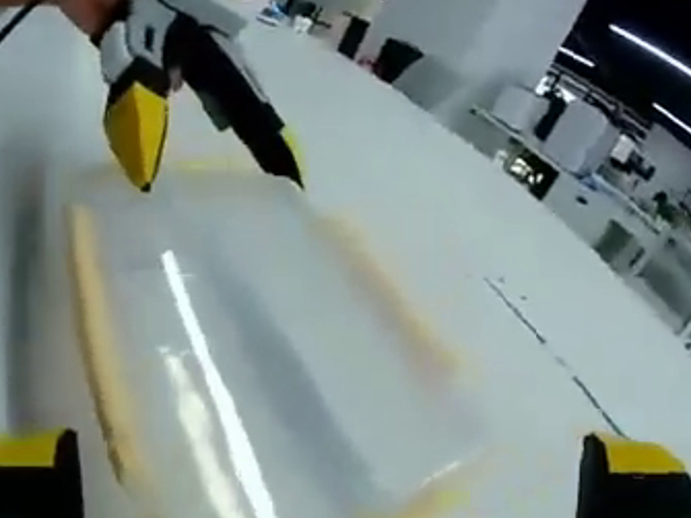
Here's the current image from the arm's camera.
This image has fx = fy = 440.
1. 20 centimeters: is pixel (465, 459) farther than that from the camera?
Yes.
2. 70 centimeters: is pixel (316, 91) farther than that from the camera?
Yes.
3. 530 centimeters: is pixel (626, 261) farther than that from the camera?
No.
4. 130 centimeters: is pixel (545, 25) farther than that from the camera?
Yes.
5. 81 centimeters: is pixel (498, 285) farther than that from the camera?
No.
